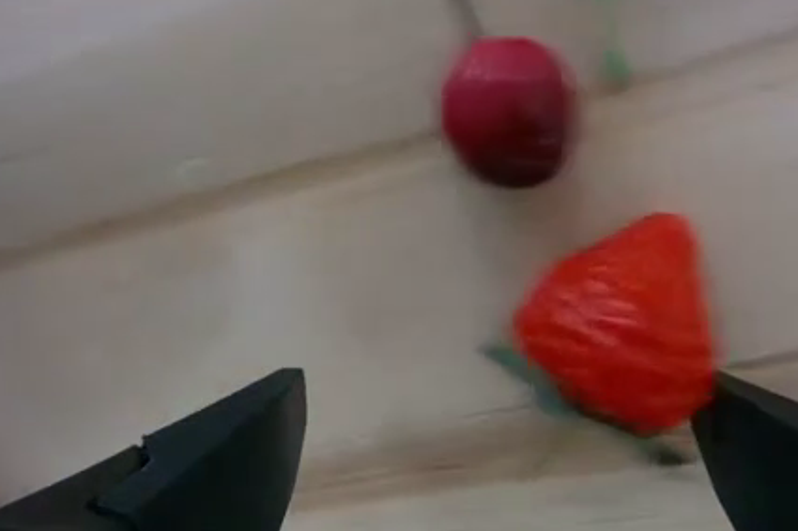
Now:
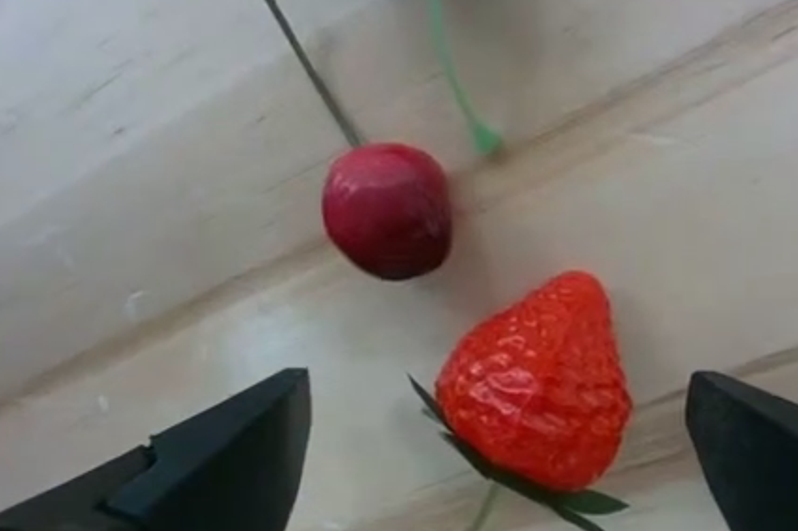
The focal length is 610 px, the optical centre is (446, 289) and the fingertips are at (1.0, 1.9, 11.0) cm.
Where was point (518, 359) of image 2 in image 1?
[618, 289]
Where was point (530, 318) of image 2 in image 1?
[632, 250]
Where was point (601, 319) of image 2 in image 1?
[697, 264]
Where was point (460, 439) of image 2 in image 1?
[540, 364]
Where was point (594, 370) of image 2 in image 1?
[688, 310]
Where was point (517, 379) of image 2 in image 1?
[616, 309]
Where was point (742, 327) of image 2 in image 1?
out of view
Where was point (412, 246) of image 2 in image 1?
[534, 151]
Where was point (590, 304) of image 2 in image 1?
[687, 248]
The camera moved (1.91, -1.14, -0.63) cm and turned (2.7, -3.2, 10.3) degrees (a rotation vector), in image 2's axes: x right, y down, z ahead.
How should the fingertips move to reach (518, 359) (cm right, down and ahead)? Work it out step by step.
Match in image 1: (618, 289)
Lens distortion: small
Without the rotation = (618, 289) rotated by (-2.7, 3.2, -10.3) degrees = (655, 283)
Disparity in x = 655 - 518 = 137 px
Pixels from centre = 655 - 446 = 209 px
Depth = (focal length * move right - pixels from centre * move ahead) / disparity = (610 * 1.91 - 209 * (-0.63)) / 137 = (1165.1 - (-131.67)) / 137 = 1296.77 / 137 = 9.5 cm
Right of the camera = (x - centre x) * depth / focal length = (518 - 446) * 9.5 / 610 = 1.1 cm
Down from the camera = (y - centre y) * depth / focal length = (359 - 289) * 9.5 / 610 = 1.1 cm
From the fingertips = (right, down, depth) - fingertips = (1.1, 1.1, 9.5) - (1.0, 1.9, 11.0) = (0.1, -0.8, -1.5) cm
Would the fingertips close on that exact spot? maybe
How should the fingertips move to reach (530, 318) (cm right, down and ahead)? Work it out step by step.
Match in image 1: (632, 250)
Lens distortion: small
Without the rotation = (632, 250) rotated by (-2.7, 3.2, -10.3) degrees = (661, 242)
Disparity in x = 661 - 530 = 131 px
Pixels from centre = 661 - 446 = 215 px
Depth = (focal length * move right - pixels from centre * move ahead) / disparity = (610 * 1.91 - 215 * (-0.63)) / 131 = (1165.1 - (-135.45)) / 131 = 1300.55 / 131 = 9.9 cm
Right of the camera = (x - centre x) * depth / focal length = (530 - 446) * 9.9 / 610 = 1.4 cm
Down from the camera = (y - centre y) * depth / focal length = (318 - 289) * 9.9 / 610 = 0.5 cm
From the fingertips = (right, down, depth) - fingertips = (1.4, 0.5, 9.9) - (1.0, 1.9, 11.0) = (0.4, -1.4, -1.1) cm
Would the fingertips close on that exact spot? maybe
